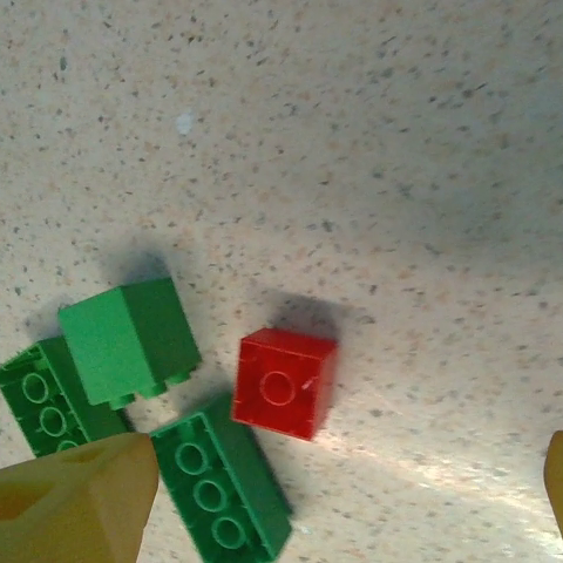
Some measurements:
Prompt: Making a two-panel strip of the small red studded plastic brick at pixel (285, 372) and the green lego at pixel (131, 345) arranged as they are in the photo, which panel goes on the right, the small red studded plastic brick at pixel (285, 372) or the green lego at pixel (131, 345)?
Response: the small red studded plastic brick

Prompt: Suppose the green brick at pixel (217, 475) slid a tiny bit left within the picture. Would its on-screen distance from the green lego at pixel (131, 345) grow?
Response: no

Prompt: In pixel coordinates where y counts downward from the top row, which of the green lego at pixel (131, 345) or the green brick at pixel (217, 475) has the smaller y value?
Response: the green lego

